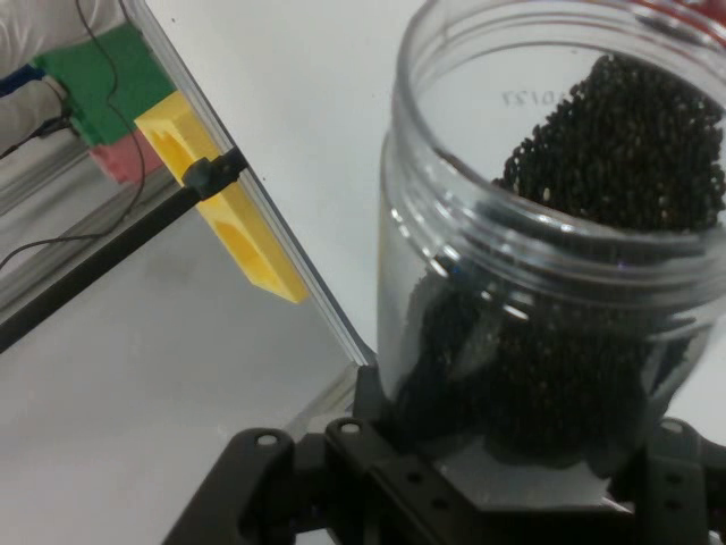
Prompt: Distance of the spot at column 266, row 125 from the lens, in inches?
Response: 22.2 inches

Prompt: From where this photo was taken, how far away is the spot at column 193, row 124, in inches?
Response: 32.0 inches

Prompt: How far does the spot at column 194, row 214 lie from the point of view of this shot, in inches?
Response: 72.8 inches

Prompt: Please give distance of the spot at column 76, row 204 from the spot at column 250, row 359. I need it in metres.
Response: 1.561 metres

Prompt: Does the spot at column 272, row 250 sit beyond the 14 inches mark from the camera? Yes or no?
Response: yes

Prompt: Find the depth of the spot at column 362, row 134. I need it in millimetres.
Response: 456 millimetres

